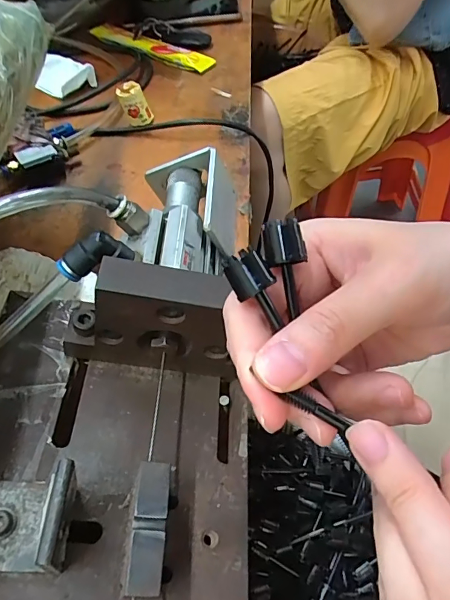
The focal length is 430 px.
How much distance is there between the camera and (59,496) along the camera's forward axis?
0.524 feet

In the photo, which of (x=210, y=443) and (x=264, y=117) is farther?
(x=264, y=117)

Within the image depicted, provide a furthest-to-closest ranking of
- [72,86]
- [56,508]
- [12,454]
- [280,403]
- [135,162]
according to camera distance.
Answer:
[72,86], [135,162], [12,454], [56,508], [280,403]

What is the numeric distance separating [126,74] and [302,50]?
0.57 meters

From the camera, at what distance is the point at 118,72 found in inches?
21.08

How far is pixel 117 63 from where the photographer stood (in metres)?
0.54

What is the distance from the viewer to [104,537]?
7.80 inches

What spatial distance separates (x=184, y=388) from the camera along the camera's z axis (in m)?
0.25

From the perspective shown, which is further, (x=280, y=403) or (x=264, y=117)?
(x=264, y=117)

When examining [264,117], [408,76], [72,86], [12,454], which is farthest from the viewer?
[408,76]

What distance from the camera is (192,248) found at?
0.23m

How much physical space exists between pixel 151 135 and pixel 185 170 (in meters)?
0.18

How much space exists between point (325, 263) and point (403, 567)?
0.10 metres

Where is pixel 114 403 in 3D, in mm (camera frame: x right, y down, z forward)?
(-60, 56, 234)

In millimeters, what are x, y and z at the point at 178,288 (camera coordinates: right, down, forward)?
(-22, -5, 201)

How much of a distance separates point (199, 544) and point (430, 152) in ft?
3.17

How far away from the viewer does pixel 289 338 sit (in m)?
0.14

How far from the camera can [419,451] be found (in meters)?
0.38

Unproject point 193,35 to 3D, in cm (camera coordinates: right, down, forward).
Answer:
(-4.2, -35.4, 58.0)

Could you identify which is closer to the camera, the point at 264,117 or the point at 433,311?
the point at 433,311

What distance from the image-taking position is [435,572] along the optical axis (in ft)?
0.34

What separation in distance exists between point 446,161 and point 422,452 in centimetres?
80.7

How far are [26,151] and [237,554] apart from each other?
0.38 meters
